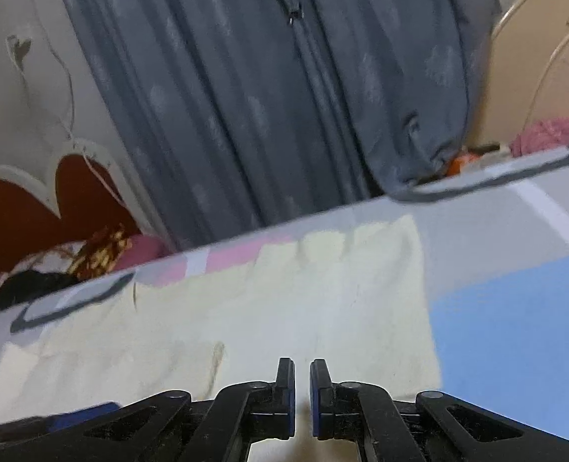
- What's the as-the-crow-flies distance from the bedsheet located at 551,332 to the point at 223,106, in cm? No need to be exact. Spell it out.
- one hundred eleven centimetres
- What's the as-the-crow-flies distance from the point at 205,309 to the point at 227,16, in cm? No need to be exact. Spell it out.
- one hundred three centimetres
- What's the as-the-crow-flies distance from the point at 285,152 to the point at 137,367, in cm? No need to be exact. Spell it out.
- one hundred two centimetres
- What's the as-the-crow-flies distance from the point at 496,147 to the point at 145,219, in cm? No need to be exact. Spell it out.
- one hundred thirty-two centimetres
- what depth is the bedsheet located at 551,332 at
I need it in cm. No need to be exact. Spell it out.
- seventeen centimetres
